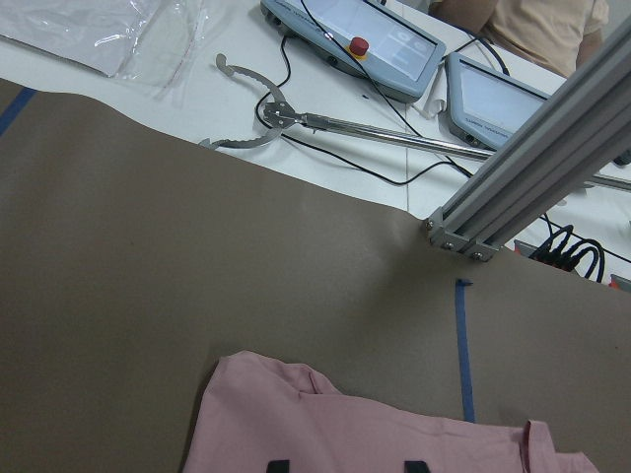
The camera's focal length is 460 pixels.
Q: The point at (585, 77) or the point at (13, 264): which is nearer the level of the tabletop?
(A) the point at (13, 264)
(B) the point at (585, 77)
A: (A) the point at (13, 264)
